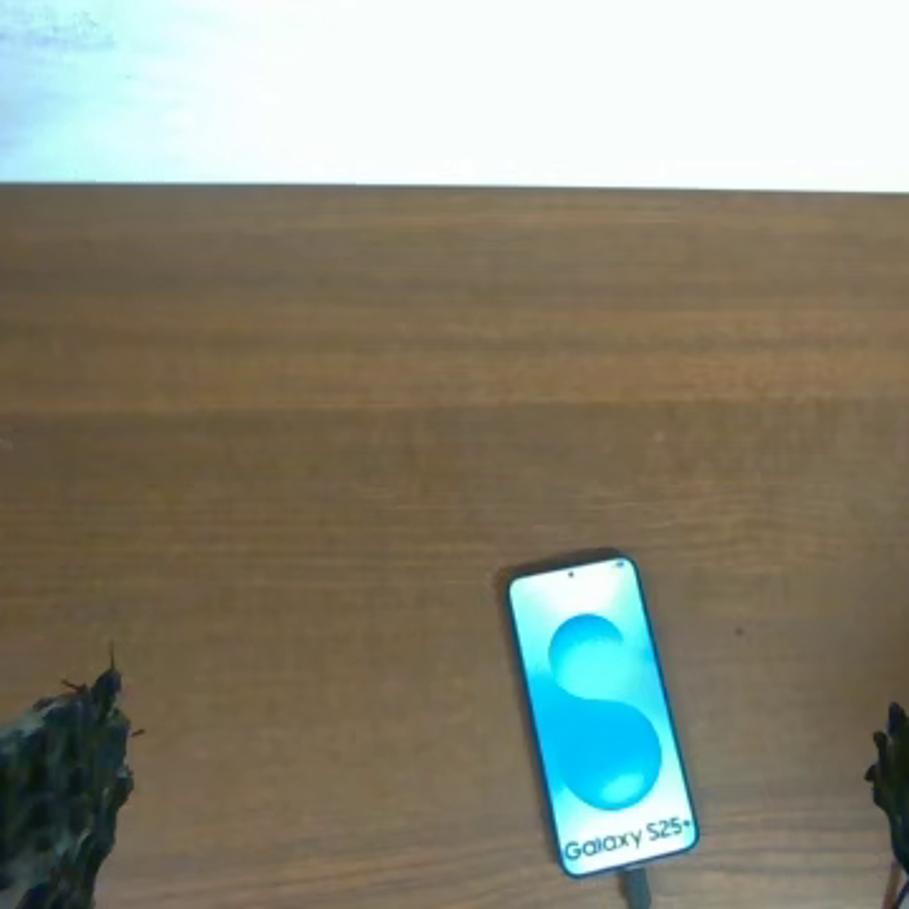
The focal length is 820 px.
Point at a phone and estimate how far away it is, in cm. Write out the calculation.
Position in the image: (582, 627)
Endpoints: (535, 726), (666, 699)
Size in pixels = √((666 − 535)² + (726 − 699)²) = 134 px
Actual size ≈ 7.3 cm
Distance = focal length × actual size ÷ size in pixels = 820 × 7.3 ÷ 134 = 44.7 cm
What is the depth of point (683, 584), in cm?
47.7
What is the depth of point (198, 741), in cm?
42.8
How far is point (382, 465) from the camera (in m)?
0.477
